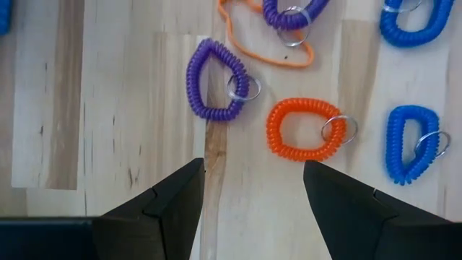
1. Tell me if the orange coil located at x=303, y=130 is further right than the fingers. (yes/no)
yes
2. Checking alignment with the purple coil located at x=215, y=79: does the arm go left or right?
I'd say left.
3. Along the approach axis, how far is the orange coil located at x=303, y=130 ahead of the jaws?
Around 6.2 cm forward.
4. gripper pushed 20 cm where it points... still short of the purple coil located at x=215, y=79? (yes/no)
no
